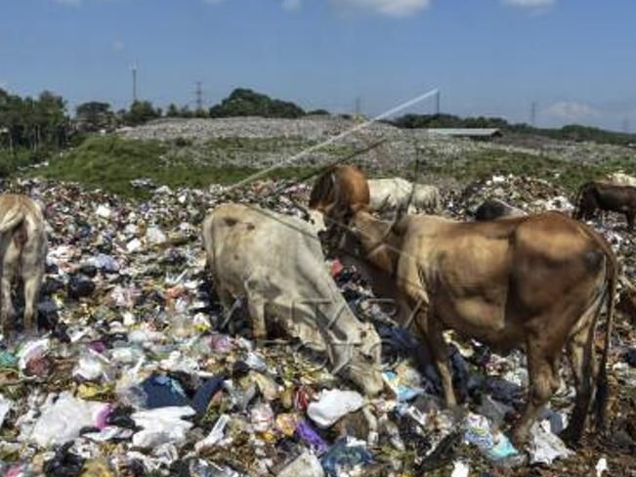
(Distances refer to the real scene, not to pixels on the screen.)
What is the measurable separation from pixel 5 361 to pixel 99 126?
57.2 metres

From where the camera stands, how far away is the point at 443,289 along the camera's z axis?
612cm

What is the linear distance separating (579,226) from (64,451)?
147 inches

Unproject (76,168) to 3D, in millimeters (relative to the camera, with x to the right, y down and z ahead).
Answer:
(-8419, -2438, 27970)

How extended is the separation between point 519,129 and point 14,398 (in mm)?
49025

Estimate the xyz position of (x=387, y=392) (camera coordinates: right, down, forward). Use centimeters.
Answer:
(53, 117, 606)

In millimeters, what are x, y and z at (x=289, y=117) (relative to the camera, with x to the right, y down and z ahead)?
(-1786, -7614, 50383)

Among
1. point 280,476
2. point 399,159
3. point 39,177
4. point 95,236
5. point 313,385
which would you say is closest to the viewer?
point 280,476

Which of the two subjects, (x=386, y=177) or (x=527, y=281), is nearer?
(x=527, y=281)

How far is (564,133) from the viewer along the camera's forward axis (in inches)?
2486

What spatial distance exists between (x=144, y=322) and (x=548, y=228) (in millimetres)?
4127

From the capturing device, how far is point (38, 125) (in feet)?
178

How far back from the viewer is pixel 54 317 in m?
8.06

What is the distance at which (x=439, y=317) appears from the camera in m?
6.24

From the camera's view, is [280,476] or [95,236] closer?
[280,476]

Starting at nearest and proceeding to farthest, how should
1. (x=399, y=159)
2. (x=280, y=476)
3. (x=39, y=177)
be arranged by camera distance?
1. (x=280, y=476)
2. (x=399, y=159)
3. (x=39, y=177)

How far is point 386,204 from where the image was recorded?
1359 cm

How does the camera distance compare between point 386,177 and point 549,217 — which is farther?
point 386,177

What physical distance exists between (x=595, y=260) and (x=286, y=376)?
8.15ft

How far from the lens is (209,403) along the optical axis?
5749mm

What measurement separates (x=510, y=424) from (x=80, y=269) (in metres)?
5.67

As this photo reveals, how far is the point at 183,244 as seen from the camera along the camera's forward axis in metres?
11.4

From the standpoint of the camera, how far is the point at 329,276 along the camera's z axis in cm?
663
